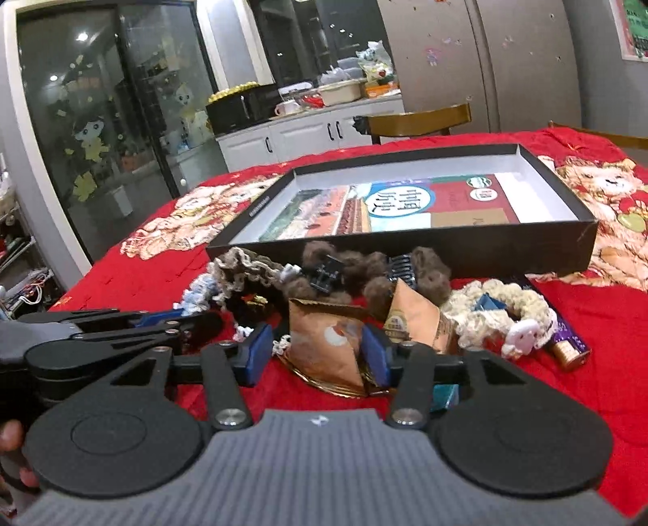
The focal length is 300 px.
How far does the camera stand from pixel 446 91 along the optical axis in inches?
44.78

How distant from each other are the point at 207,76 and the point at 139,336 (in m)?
2.64

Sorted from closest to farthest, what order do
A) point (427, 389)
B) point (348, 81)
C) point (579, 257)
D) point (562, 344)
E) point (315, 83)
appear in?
1. point (427, 389)
2. point (562, 344)
3. point (579, 257)
4. point (348, 81)
5. point (315, 83)

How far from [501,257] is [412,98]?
1315 mm

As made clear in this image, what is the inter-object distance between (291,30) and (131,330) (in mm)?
2532

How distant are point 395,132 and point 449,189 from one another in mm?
897

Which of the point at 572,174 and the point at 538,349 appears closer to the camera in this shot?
the point at 538,349

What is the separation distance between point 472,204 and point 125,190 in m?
1.87

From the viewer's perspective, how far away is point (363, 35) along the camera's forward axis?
5.682 feet

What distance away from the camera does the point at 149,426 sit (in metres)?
0.05

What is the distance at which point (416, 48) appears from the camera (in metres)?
1.07

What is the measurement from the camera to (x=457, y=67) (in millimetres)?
1051

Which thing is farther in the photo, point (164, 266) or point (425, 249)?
point (164, 266)

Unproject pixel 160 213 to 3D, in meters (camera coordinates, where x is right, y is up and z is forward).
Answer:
(-0.347, 0.095, 0.581)

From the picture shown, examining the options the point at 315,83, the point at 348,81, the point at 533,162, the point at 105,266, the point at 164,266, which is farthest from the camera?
the point at 315,83

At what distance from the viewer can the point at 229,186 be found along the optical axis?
61.6cm

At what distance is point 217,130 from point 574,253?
232.9 cm

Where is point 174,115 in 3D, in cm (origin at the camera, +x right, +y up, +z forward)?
(-106.1, 102.6, 182.6)

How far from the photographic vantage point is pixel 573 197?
177mm

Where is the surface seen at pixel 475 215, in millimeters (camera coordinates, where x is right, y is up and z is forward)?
(145, 40, 256)

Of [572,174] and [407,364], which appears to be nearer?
[407,364]

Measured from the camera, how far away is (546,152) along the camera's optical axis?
1.166 ft

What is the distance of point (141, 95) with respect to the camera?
4.926ft
